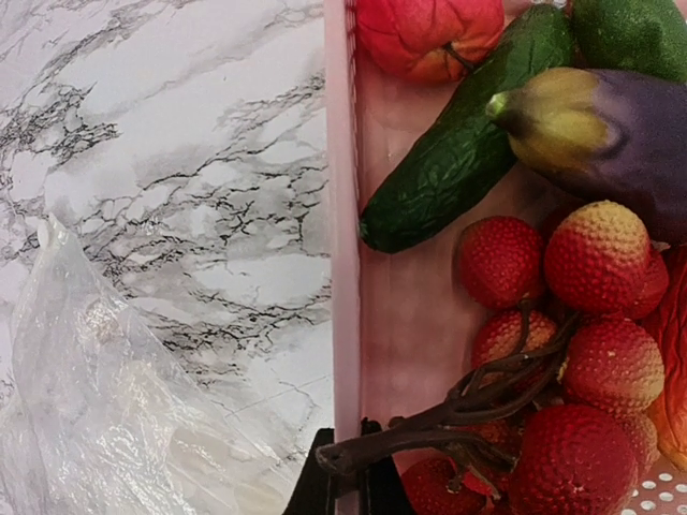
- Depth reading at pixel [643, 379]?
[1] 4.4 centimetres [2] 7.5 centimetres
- 2
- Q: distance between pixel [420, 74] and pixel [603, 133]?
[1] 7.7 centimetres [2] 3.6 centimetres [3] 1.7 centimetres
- 1
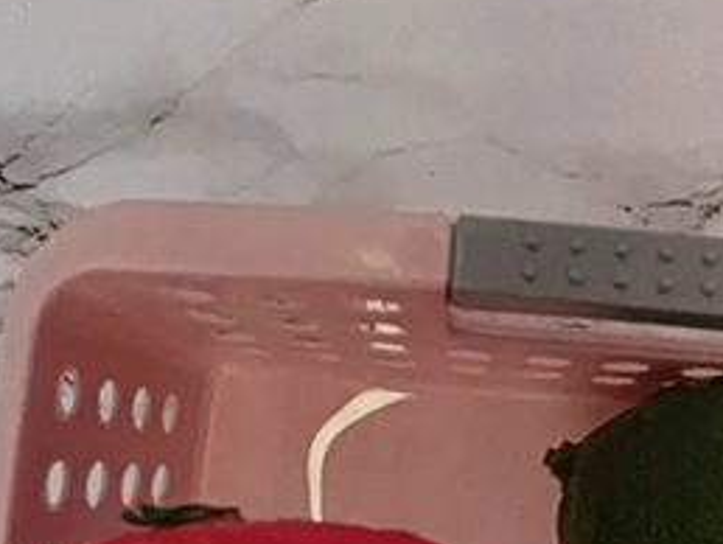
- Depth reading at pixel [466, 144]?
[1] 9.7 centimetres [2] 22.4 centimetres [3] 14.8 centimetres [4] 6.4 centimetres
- 2
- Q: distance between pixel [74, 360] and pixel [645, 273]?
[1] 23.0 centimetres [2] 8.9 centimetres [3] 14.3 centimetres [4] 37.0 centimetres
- 2
